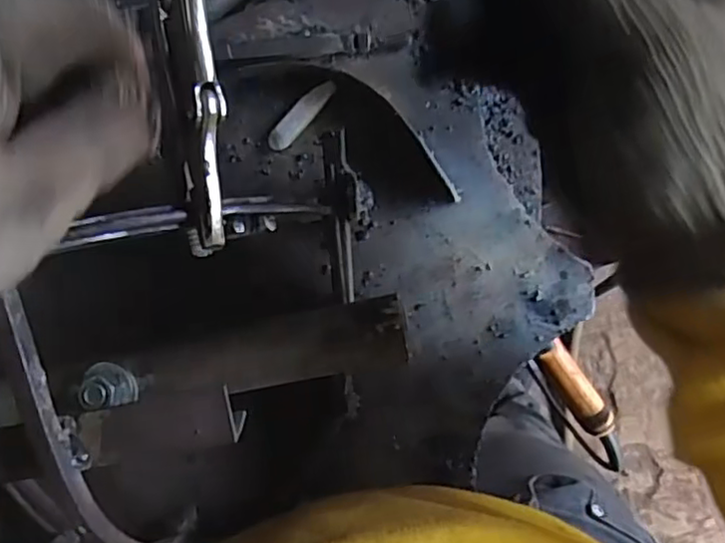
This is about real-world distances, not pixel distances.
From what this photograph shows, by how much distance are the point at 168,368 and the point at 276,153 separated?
0.13 m

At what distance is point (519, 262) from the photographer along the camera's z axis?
34.1cm

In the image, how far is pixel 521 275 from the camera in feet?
1.12

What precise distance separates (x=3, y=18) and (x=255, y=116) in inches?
7.96

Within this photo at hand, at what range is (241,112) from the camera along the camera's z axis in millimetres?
355

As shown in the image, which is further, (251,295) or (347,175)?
(251,295)

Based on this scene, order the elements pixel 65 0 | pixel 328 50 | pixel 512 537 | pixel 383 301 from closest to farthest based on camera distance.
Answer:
1. pixel 65 0
2. pixel 512 537
3. pixel 383 301
4. pixel 328 50

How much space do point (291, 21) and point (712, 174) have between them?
0.24 meters

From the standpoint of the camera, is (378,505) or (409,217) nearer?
(378,505)

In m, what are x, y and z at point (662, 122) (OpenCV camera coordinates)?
(0.080, -0.040, 0.181)

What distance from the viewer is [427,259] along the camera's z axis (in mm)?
346

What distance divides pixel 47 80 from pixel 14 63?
0.01 metres

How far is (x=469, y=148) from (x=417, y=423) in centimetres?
14.7

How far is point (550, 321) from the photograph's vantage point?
340mm

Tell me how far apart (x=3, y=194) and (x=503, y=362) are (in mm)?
258

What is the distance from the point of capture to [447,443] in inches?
13.62

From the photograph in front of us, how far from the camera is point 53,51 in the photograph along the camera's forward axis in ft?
0.57

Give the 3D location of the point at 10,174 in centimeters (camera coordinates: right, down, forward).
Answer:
(-8.8, -2.4, 15.5)

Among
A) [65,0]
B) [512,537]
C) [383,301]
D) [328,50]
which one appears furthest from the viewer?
[328,50]

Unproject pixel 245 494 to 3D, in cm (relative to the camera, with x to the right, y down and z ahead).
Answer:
(-6.4, 12.3, 35.5)

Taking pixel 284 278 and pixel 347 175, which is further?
pixel 284 278

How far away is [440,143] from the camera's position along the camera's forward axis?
344mm

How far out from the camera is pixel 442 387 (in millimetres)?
346
